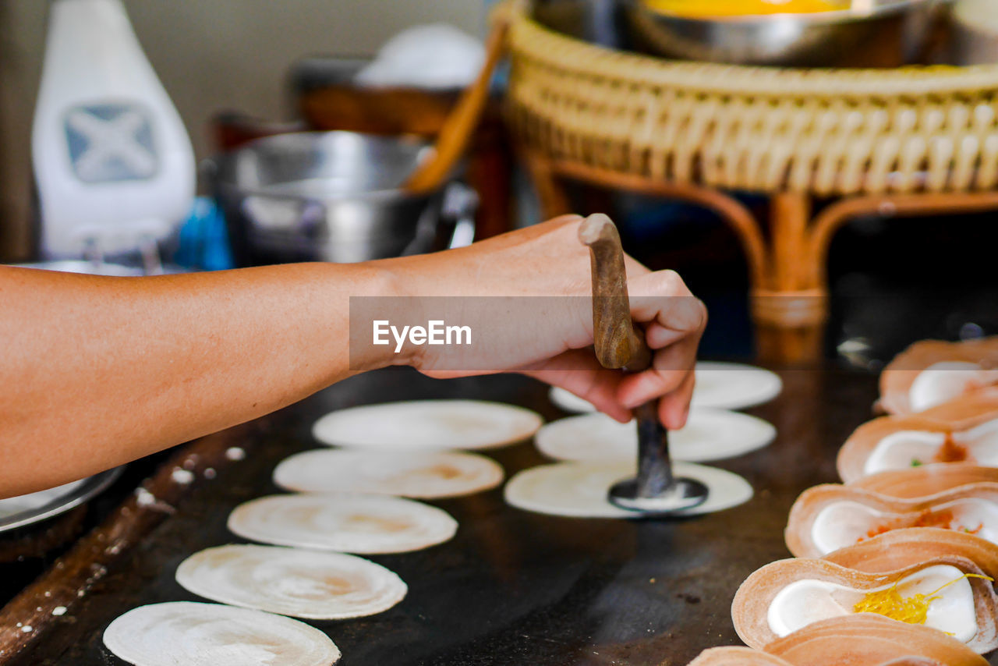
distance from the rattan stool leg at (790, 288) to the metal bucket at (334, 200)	35.6 cm
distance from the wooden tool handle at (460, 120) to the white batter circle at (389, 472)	46.3 cm
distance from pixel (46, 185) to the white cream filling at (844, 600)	72.4 cm
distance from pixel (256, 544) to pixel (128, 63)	52.3 cm
